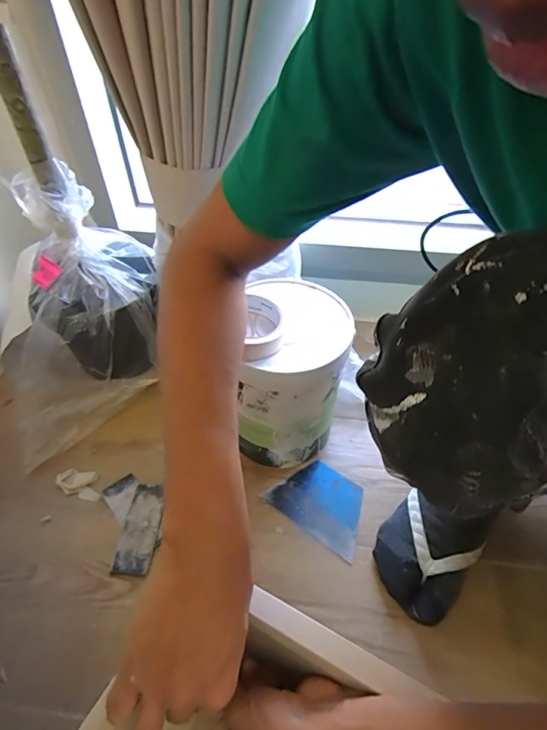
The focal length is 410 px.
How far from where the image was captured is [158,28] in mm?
373

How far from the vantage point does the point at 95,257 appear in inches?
23.23

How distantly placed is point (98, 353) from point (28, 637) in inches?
13.69

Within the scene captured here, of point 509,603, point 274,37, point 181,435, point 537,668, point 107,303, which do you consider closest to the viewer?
point 181,435

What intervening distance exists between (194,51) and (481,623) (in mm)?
673

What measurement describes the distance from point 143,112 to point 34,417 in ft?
1.542

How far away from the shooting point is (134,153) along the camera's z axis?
76.7 centimetres

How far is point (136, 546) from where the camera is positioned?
521 mm

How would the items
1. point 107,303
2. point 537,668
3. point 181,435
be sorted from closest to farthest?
point 181,435 → point 537,668 → point 107,303

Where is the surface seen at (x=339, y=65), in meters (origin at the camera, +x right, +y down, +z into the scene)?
(0.038, -0.174, 0.236)

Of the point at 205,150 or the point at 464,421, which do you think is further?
the point at 205,150

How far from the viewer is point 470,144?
0.754ft

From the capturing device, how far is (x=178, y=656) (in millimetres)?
260

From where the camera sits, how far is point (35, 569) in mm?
508

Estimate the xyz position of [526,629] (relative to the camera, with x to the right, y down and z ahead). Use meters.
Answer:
(0.290, 0.303, 0.466)

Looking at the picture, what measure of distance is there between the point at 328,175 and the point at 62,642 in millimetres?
546

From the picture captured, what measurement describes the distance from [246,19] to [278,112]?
168 mm

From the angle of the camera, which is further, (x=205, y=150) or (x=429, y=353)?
(x=205, y=150)

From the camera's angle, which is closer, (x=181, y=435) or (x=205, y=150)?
(x=181, y=435)

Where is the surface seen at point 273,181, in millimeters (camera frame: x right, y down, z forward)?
(0, -131, 291)

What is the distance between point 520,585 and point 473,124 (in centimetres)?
53.1

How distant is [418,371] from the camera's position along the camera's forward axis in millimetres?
187

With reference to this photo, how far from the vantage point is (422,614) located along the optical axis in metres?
0.459
